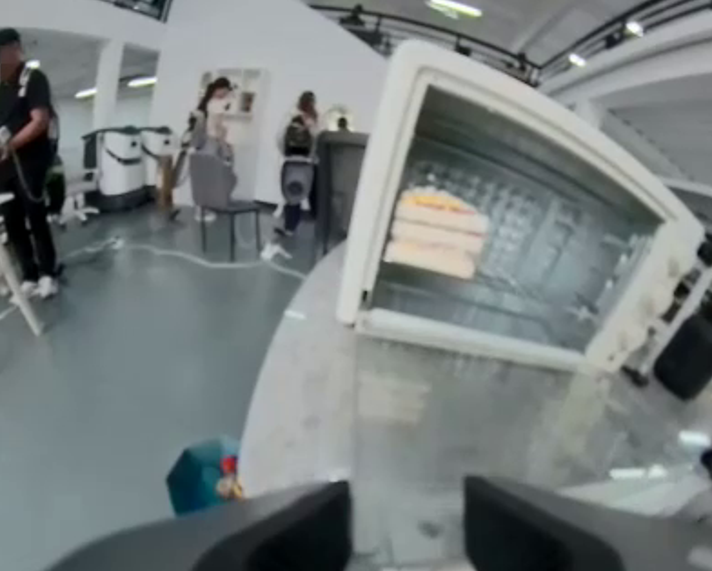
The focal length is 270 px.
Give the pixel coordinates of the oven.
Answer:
(520, 224)

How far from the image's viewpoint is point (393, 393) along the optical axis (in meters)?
0.22

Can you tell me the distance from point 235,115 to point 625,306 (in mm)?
4507

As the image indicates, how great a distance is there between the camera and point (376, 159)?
0.711ft

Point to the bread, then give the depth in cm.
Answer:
[436, 235], 25.8 cm

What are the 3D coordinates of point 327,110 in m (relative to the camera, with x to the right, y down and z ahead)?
(-0.416, -2.303, 3.474)

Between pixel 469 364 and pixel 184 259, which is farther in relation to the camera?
pixel 184 259

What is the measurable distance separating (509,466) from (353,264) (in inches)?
8.59

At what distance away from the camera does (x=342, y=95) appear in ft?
11.11

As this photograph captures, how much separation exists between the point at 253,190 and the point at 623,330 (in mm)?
4360

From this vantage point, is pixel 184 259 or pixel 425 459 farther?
pixel 184 259

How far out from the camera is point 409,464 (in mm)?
157

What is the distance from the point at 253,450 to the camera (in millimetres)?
157

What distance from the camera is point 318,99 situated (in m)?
3.42

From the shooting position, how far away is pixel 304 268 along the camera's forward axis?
7.724ft

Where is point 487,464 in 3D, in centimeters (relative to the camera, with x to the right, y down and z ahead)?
(9.7, 13.2, 16.0)

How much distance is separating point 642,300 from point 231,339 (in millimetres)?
1595

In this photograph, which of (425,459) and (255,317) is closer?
(425,459)

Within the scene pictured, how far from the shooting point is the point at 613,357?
0.28 m

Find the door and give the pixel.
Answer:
(456, 406)
